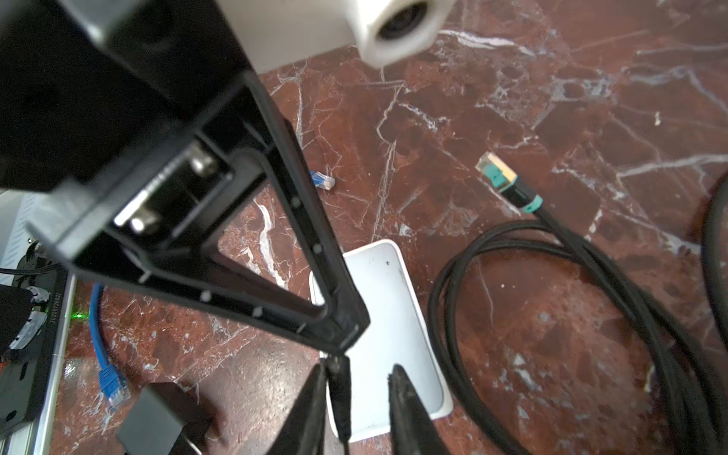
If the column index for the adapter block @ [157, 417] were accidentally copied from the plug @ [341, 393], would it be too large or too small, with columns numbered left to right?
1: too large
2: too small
1
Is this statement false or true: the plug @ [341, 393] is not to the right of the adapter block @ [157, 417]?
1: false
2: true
1
